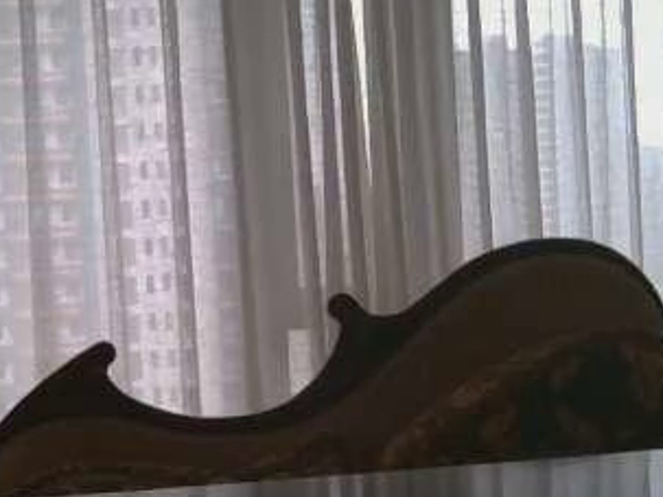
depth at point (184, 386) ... 96 in
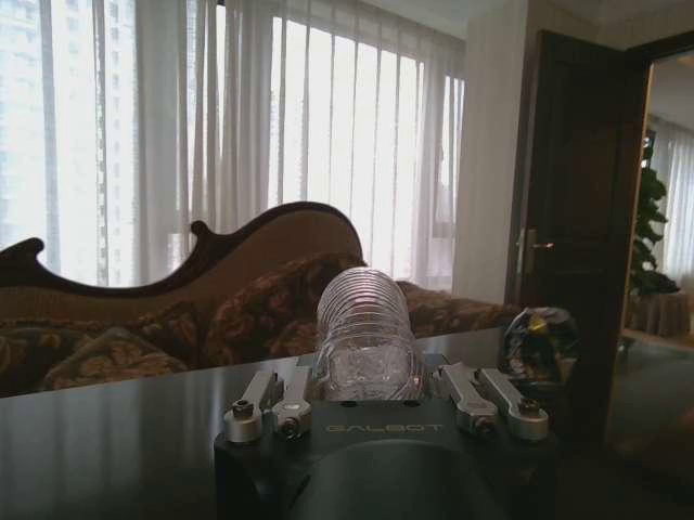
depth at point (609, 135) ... 91 in
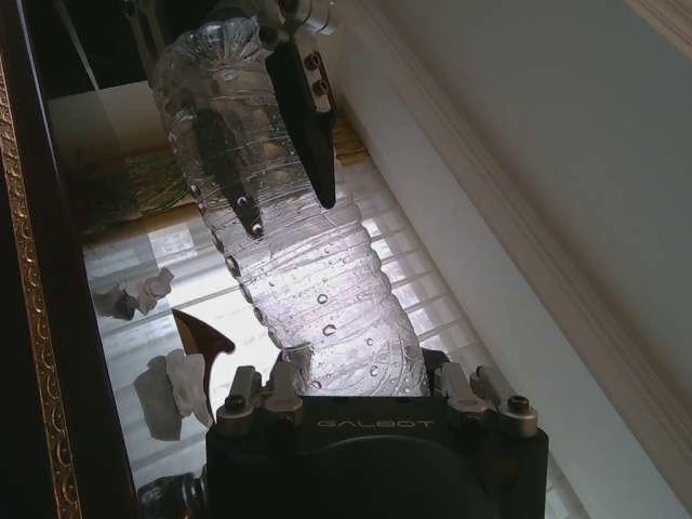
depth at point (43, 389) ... 11 in
